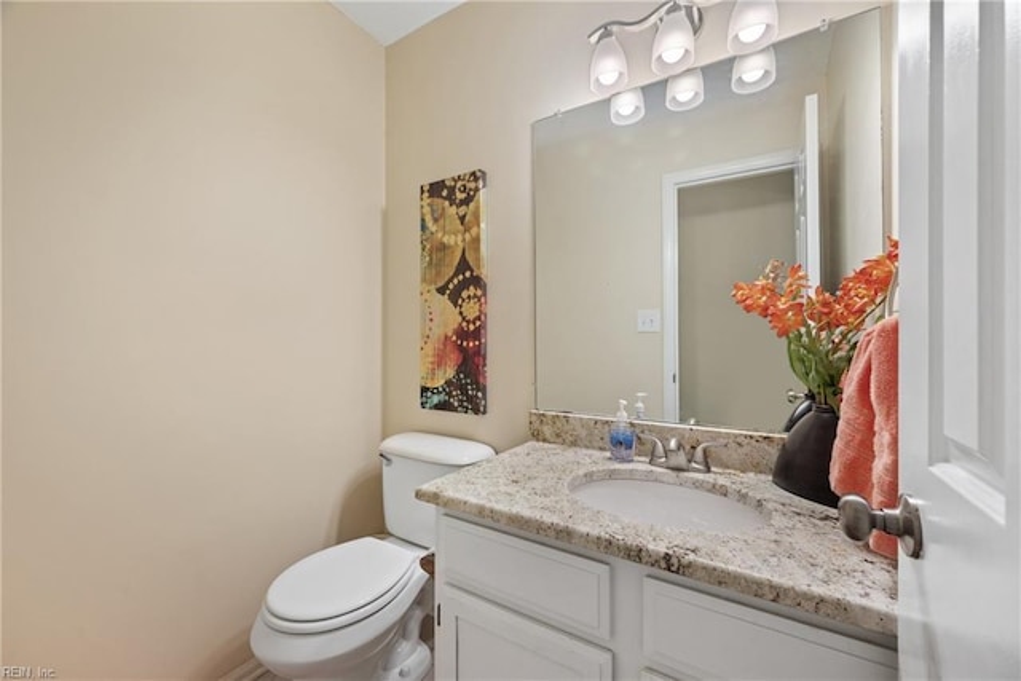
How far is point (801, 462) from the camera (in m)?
0.873
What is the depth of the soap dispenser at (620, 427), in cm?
117.3
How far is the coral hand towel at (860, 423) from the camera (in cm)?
69.5
